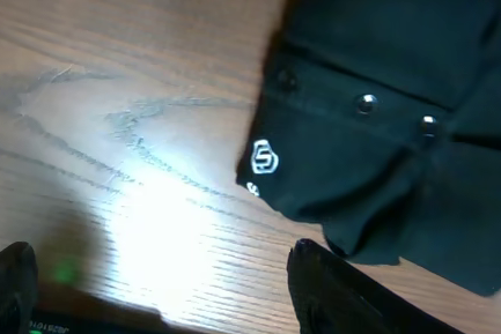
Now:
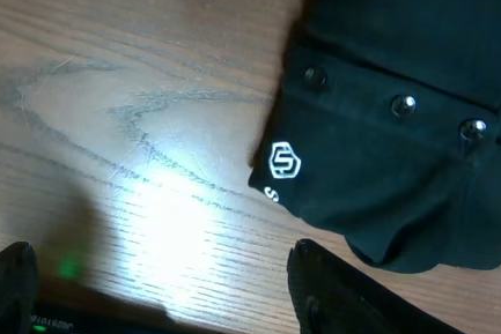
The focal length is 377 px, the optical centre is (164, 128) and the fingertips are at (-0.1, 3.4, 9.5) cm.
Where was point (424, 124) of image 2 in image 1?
[384, 120]
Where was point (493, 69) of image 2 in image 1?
[445, 72]
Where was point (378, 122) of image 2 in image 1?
[343, 119]
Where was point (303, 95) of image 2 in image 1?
[277, 95]
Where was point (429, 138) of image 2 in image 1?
[390, 133]
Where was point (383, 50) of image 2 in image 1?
[347, 53]
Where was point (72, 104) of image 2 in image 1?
[71, 110]
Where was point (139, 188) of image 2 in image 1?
[134, 192]
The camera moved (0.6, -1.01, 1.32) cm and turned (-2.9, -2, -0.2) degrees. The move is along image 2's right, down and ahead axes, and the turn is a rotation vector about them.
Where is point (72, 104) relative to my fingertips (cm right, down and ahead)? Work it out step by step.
In image 1: (71, 110)
Lens distortion: small
With the camera's turn undone = (71, 110) rotated by (2.9, 2, 0.2) degrees = (85, 91)
Shift in x = 85 - 72 = 13 px
Pixels from centre = 85 - 164 = -79 px
Depth = (focal length * move right - pixels from centre * move ahead) / shift = (377 * 0.6 - (-79) * 1.32) / 13 = (226.2 - (-104.28)) / 13 = 330.48 / 13 = 25.4 cm
Right of the camera = (x - centre x) * depth / focal length = (72 - 164) * 25.4 / 377 = -6.2 cm
Down from the camera = (y - centre y) * depth / focal length = (104 - 128) * 25.4 / 377 = -1.6 cm
From the fingertips = (right, down, depth) - fingertips = (-6.2, -1.6, 25.4) - (-0.1, 3.4, 9.5) = (-6.1, -5.0, 15.9) cm
Between the fingers? no
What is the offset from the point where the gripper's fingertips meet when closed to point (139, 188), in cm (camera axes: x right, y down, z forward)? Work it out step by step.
In image 1: (134, 192)
Lens distortion: small
With the camera's turn undone = (134, 192) rotated by (2.9, 2, 0.2) degrees = (147, 172)
Shift in y = 172 - 188 = -16 px
Pixels from centre = 172 - 128 = 44 px
Depth = (focal length * move down - pixels from centre * move ahead) / shift = (377 * (-1.01) - 44 * 1.32) / (-16) = (-380.77 - 58.08) / (-16) = -438.85 / (-16) = 27.4 cm
Right of the camera = (x - centre x) * depth / focal length = (139 - 164) * 27.4 / 377 = -1.8 cm
Down from the camera = (y - centre y) * depth / focal length = (188 - 128) * 27.4 / 377 = 4.4 cm
From the fingertips = (right, down, depth) - fingertips = (-1.8, 4.4, 27.4) - (-0.1, 3.4, 9.5) = (-1.7, 1.0, 17.9) cm
Between the fingers? no
